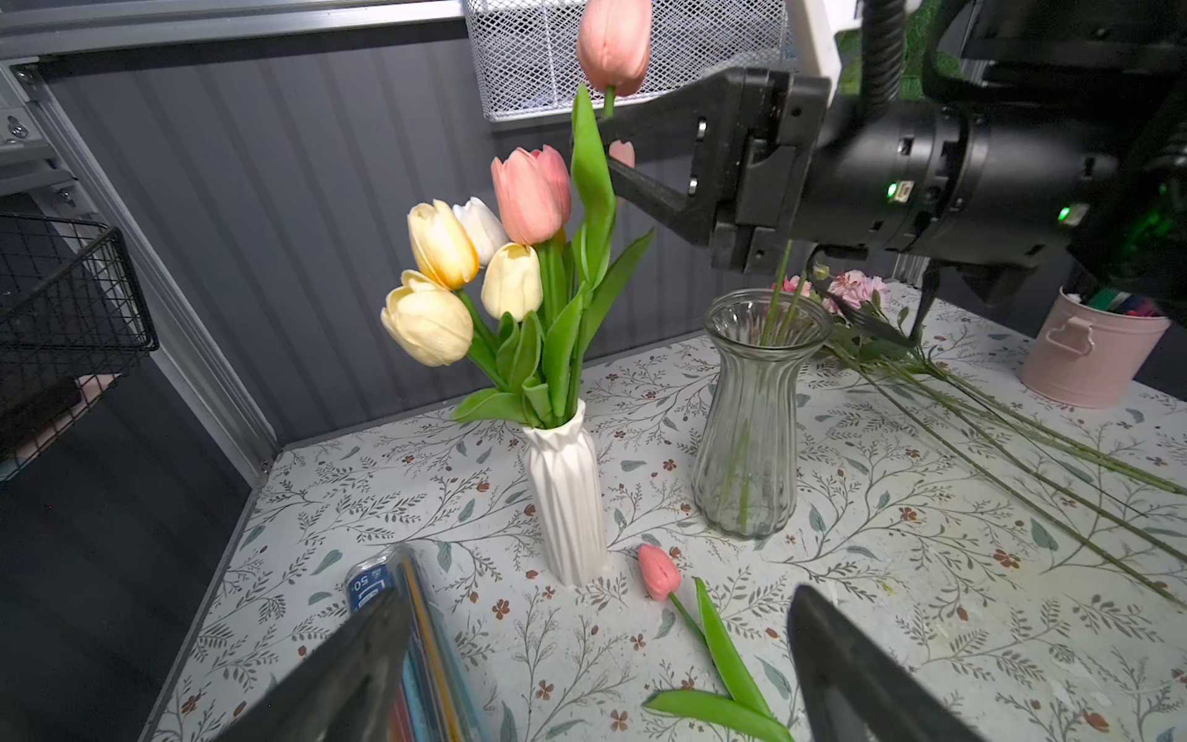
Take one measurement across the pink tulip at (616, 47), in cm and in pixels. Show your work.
True size ≈ 3.4 cm
Edges: (576, 45), (650, 49)
Size in the image = √((650 - 576)² + (49 - 45)²) = 74 px
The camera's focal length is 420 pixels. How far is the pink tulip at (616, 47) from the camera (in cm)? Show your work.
Distance = focal length × true size / size in the image = 420 × 3.4 / 74 = 19.3 cm
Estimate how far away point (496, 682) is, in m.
0.34
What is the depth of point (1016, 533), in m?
0.39
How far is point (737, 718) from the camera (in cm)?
30.1
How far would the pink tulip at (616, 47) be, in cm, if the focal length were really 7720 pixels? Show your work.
Distance = focal length × true size / size in the image = 7720 × 3.4 / 74 = 354.7 cm
